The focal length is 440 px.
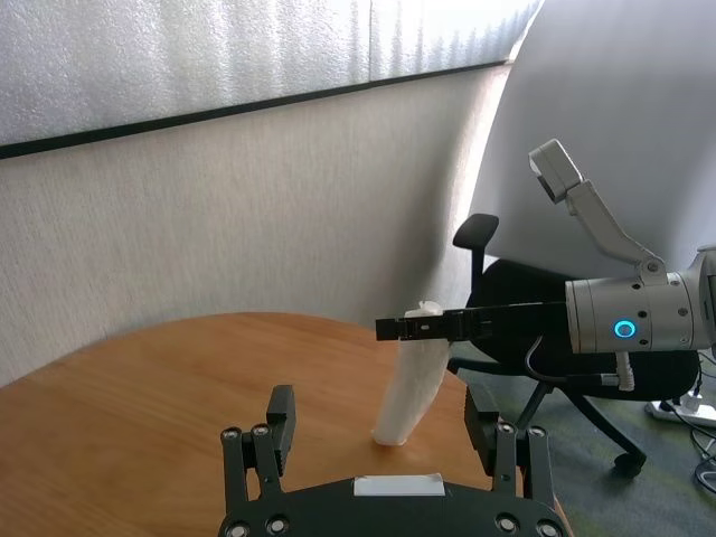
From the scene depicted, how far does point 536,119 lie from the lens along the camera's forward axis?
3.921 feet

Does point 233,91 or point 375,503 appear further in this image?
point 233,91

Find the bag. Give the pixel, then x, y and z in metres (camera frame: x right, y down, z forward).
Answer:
(412,385), at (0.051, 0.096, 0.376)

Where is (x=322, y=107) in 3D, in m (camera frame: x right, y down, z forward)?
(-0.051, -0.279, 0.740)

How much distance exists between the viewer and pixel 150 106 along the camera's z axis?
48.6 centimetres

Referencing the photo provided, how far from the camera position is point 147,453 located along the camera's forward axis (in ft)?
1.32

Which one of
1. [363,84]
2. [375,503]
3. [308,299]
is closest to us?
[375,503]

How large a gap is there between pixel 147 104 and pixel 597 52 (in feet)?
3.57

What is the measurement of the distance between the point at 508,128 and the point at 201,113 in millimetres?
971

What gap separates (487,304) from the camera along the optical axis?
49.85 inches

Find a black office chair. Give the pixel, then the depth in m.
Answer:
(515,281), 1.278 m

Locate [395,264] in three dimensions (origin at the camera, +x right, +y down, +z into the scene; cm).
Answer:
(11.1, -2.2, 114.5)

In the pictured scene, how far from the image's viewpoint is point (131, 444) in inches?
16.21

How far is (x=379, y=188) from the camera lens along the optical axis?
3.182 ft

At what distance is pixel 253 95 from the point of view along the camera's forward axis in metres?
0.59

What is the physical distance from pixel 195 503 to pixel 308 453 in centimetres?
10.2

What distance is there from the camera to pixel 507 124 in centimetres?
124.4

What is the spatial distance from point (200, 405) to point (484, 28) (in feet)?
3.50

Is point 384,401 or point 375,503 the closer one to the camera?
point 375,503
